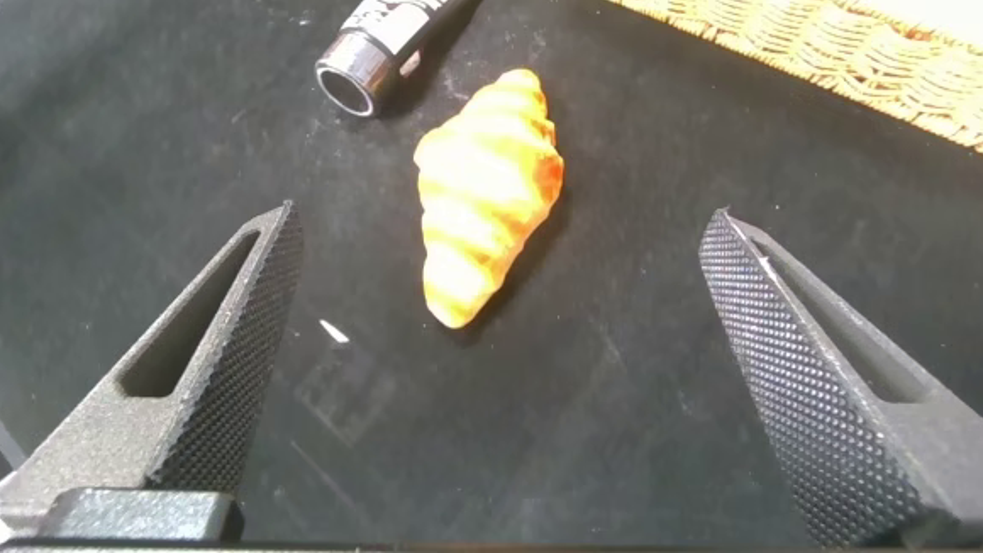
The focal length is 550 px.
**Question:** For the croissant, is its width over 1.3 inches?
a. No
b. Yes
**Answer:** b

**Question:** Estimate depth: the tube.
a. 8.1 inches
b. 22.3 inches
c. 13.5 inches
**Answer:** c

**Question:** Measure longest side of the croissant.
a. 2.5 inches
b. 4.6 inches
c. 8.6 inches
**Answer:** b

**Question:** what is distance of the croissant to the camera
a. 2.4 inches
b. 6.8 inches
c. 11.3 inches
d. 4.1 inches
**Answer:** c

